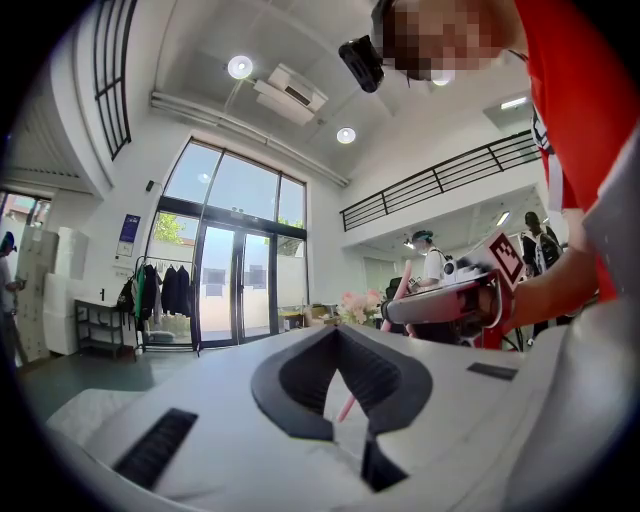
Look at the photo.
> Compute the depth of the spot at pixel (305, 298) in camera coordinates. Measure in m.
3.77 meters
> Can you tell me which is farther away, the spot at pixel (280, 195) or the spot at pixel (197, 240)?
The spot at pixel (280, 195)
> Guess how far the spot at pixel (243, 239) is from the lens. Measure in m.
3.05 meters
